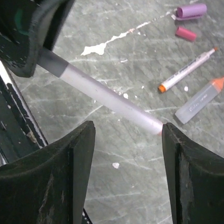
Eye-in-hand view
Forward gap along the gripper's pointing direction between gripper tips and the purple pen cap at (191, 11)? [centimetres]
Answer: 22.8 cm
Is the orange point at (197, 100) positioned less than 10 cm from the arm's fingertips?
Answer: nope
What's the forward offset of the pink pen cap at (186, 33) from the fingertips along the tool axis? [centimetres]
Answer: 21.2 cm
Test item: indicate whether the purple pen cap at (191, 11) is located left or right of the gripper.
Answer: right
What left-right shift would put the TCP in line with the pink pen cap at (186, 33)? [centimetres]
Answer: 8.0 cm right
